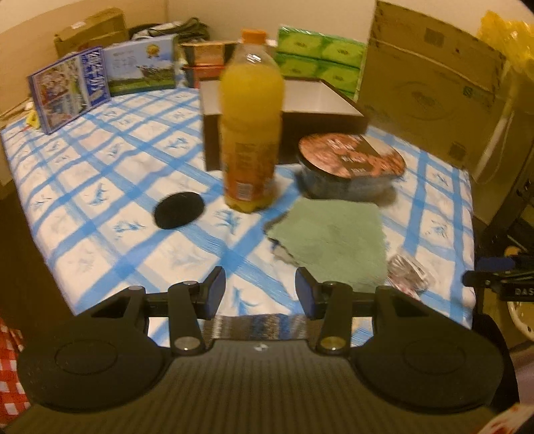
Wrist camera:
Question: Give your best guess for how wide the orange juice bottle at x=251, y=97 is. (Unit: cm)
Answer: roughly 8.2 cm

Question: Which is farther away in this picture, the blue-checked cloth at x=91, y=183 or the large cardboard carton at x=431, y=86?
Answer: the large cardboard carton

